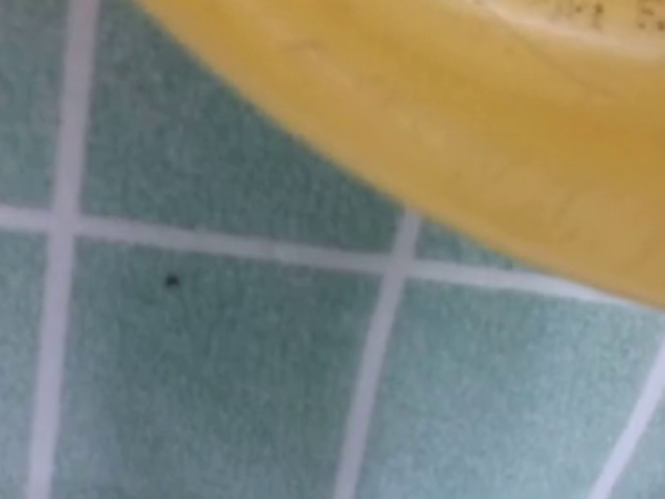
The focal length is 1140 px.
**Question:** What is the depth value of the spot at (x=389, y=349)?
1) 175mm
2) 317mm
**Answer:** 1

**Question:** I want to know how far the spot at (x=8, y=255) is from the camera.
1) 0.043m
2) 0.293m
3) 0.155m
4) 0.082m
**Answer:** 3

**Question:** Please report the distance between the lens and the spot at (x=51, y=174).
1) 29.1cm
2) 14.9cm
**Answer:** 2

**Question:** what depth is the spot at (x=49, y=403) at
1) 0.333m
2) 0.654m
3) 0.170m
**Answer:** 3

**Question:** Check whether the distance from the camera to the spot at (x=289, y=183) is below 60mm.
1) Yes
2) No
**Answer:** 2

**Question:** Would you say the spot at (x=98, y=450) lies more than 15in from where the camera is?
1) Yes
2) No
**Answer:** 2

